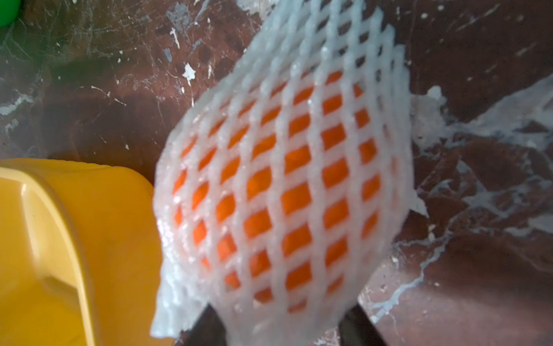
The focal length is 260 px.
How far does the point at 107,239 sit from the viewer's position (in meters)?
0.145

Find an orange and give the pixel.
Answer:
(296, 194)

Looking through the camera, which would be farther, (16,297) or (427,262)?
(16,297)

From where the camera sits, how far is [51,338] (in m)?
0.245

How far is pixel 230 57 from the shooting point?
14.2 cm

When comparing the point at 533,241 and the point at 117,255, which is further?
the point at 117,255

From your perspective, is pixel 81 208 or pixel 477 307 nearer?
pixel 477 307

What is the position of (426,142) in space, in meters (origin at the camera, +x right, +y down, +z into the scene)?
(0.063, -0.012, 0.108)

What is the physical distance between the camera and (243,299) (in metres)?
0.076

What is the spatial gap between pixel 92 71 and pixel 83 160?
2.92 inches

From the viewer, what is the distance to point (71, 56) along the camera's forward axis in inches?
8.25

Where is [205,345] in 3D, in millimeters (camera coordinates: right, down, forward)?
(-19, 42, 72)

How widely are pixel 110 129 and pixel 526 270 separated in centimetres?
25.7

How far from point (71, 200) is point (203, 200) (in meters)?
0.097

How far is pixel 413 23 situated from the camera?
0.100 meters

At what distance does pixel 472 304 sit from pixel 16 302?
380mm

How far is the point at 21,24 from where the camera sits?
0.771 feet

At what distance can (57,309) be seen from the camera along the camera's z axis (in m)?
0.268
